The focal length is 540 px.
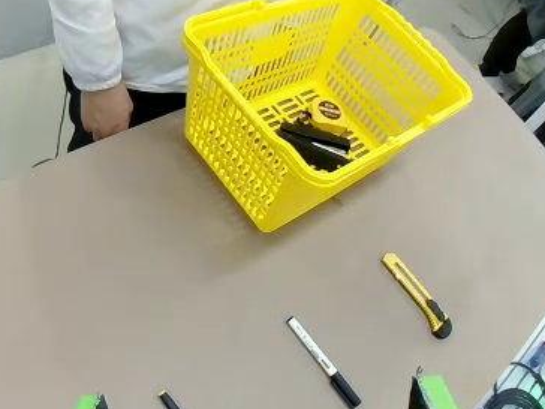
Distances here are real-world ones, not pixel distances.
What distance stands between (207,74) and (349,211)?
310 millimetres

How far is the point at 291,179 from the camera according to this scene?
1.921 ft

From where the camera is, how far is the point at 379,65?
81.2 centimetres

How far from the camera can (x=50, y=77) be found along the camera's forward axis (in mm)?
1831

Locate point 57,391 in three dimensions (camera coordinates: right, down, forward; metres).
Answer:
(-0.227, 0.199, 0.522)

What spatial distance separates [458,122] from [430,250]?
1.091ft

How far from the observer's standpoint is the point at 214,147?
67.9 centimetres

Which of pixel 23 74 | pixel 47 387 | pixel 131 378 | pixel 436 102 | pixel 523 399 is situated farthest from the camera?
pixel 23 74

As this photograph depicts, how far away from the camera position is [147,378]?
0.566 meters

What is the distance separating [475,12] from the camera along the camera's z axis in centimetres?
335.4

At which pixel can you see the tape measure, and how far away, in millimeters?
(330, 111), 852 millimeters

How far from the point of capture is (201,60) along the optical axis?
1.921ft

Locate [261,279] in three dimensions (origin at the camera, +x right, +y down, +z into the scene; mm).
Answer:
(-14, 94, 680)

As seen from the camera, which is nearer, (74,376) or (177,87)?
(74,376)

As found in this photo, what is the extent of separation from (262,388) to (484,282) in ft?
1.374

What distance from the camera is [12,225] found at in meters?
0.598

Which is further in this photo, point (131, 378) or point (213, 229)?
point (213, 229)

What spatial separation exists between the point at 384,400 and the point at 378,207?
0.964 ft
